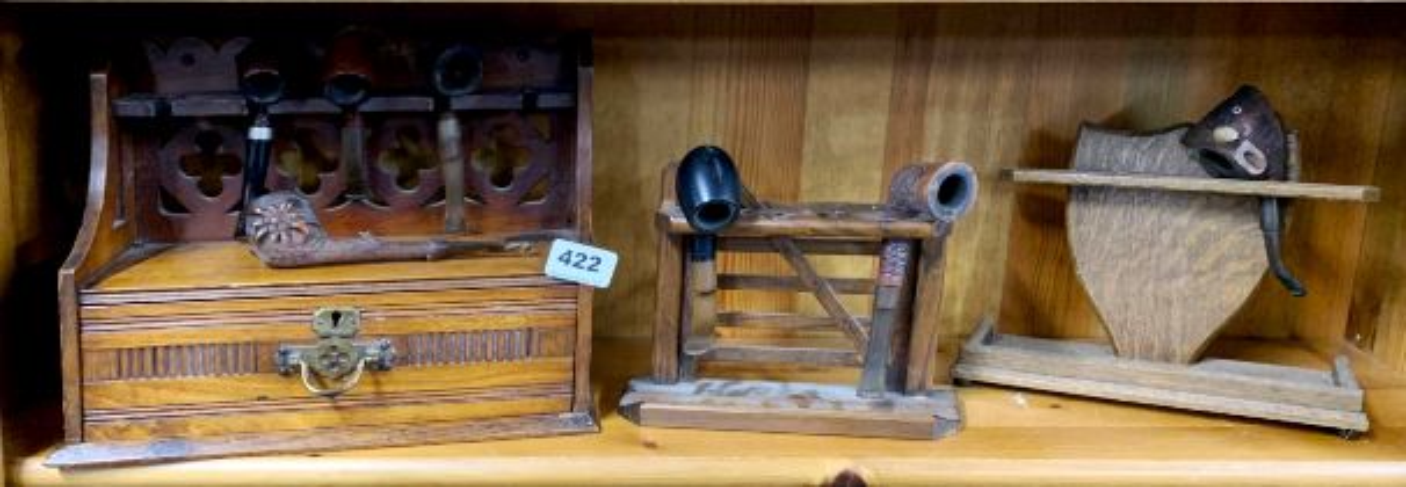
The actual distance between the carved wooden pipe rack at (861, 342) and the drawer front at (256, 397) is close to 0.37 m.
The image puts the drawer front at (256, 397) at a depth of 1.15 m.
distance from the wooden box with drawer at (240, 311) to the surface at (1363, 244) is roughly 0.80 m
